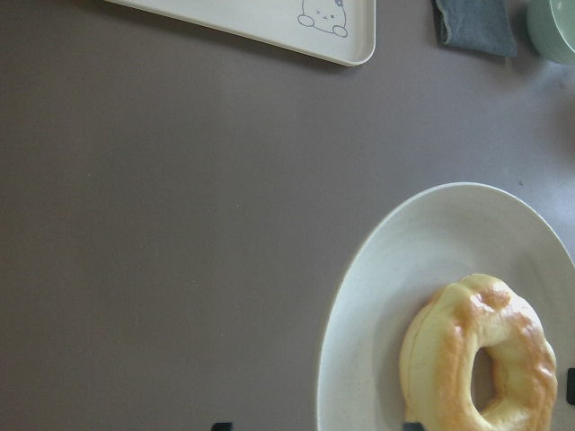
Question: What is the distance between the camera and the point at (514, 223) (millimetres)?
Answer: 252 millimetres or so.

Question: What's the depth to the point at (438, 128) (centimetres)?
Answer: Estimated at 50.0 centimetres.

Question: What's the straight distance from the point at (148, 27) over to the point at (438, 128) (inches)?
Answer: roughly 13.3 inches

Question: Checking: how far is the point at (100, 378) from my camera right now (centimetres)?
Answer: Looks like 31.9 centimetres.

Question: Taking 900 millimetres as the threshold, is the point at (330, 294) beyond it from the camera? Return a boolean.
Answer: False

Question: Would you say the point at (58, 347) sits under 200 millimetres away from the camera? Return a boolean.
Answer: False

